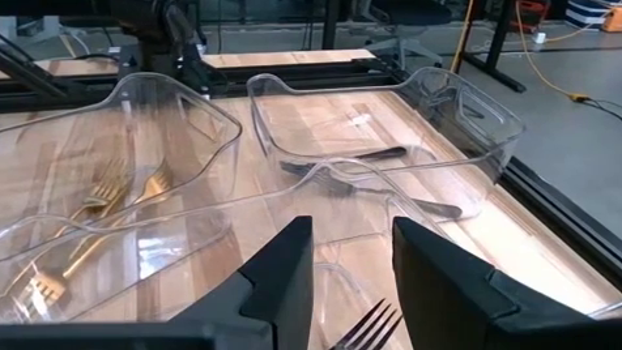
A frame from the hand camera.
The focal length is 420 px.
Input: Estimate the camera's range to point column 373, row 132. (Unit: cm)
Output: 58.6 centimeters
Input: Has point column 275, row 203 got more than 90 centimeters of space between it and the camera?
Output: No
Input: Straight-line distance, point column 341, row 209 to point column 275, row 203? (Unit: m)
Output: 0.069 meters
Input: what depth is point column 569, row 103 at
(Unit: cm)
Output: 294.8 centimeters
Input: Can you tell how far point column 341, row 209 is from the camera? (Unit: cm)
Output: 43.8 centimeters
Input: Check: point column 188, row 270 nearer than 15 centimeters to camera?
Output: No
